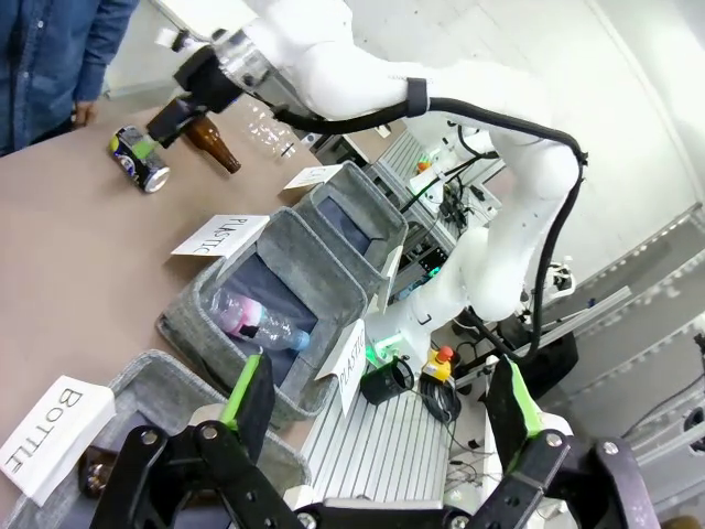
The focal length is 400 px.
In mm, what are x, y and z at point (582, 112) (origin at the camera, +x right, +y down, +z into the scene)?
(1712, -1331, 2549)

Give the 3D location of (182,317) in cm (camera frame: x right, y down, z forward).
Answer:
(-21.5, 3.9, 44.6)

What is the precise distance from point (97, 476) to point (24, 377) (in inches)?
5.15

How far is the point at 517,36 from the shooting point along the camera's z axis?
237.4 cm

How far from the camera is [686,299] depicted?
2.470 meters

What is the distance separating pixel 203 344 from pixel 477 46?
9.640 ft

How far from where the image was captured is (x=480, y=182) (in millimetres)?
2683

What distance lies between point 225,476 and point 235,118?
1006 mm

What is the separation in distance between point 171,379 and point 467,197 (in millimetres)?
2448

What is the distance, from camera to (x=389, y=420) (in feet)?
3.100

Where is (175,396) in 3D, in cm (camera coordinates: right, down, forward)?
(-20.5, 12.3, 39.8)

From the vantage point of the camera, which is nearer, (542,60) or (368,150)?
(368,150)

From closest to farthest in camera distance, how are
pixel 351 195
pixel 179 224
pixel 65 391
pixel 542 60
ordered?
pixel 65 391 < pixel 179 224 < pixel 351 195 < pixel 542 60

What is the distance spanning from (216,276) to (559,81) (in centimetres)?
300.7

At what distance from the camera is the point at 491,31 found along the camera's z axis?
239.7cm

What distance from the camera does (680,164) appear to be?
2476 millimetres

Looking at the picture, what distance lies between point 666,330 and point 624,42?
2287 mm

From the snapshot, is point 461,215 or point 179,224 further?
point 461,215

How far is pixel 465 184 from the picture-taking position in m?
2.720

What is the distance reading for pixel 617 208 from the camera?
9.402 ft

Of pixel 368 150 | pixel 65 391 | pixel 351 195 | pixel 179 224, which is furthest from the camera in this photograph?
pixel 368 150

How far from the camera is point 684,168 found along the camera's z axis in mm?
2485

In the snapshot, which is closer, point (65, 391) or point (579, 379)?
point (65, 391)
